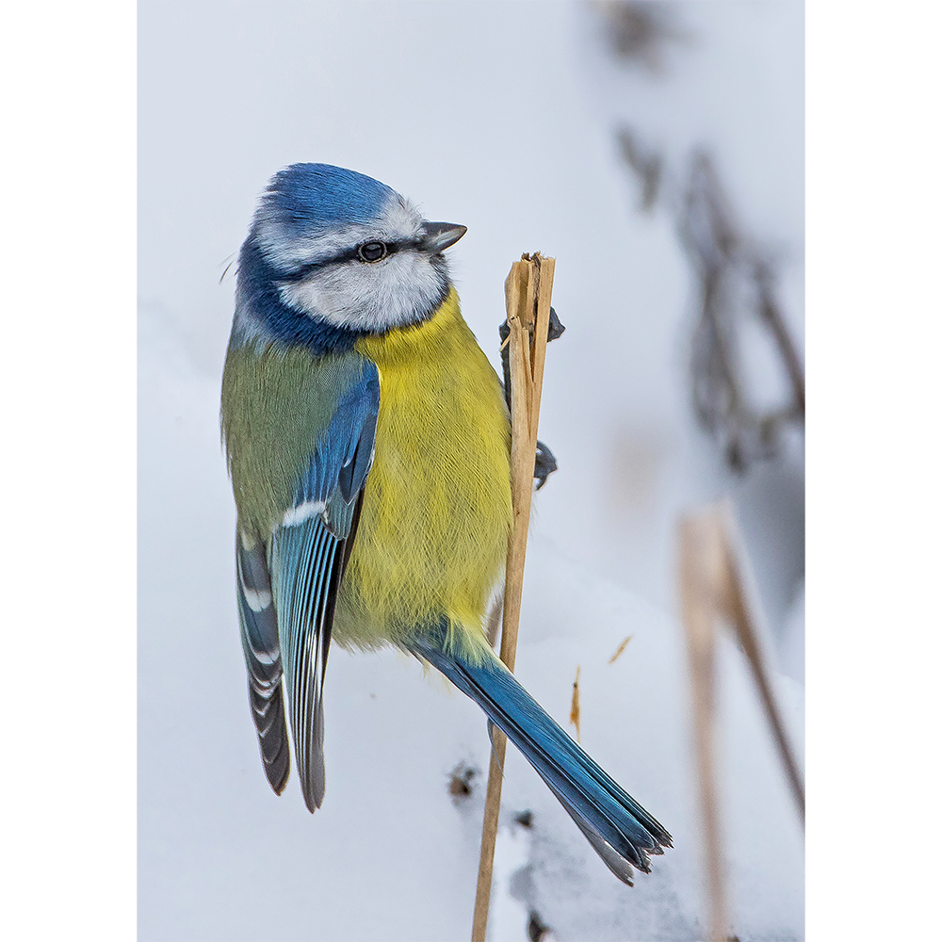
Q: Tell me how far into the scene the bird at <373, 485> sits, measured from the camera. Give it in centimetres. Number only.
A: 22.7
Q: Range to the spot at <699, 499>, in centimetres? Number only.
A: 24.4
Q: Find the depth of the spot at <676, 115>. Give it in centimetres. Number only.
A: 24.4
Q: I want to know how far the bird at <373, 485> is from the spot at <676, 115>. Give it in centimetres. Number only.
A: 7.3
Q: Has the spot at <171, 52> got more than 40cm of space between it and the camera?
A: no
